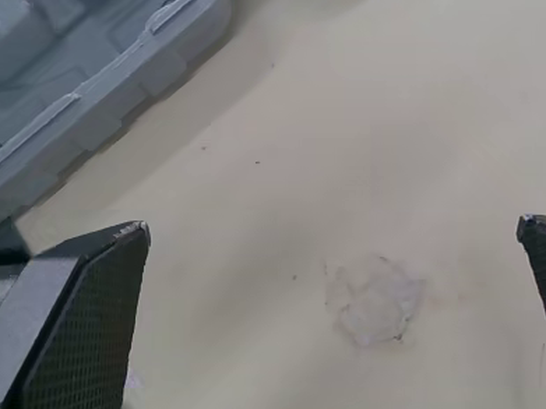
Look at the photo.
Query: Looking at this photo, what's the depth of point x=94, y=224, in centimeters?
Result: 16.3 cm
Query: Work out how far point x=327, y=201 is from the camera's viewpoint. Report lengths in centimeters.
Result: 15.3 cm
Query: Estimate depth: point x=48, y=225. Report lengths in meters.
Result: 0.166 m
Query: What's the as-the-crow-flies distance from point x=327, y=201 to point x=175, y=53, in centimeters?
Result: 5.9 cm
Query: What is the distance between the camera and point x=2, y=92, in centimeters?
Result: 17.3 cm
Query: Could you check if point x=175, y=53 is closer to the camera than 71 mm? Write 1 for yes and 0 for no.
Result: 0
